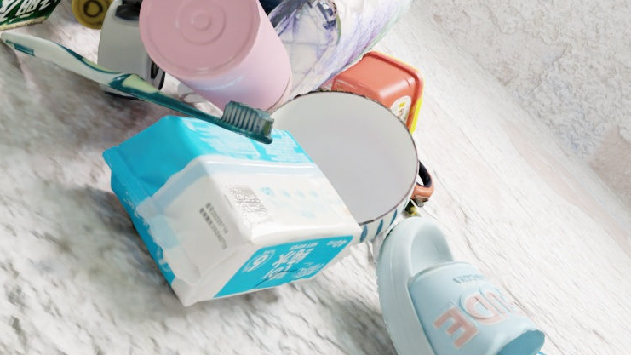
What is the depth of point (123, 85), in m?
0.412
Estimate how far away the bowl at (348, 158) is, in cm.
55.9
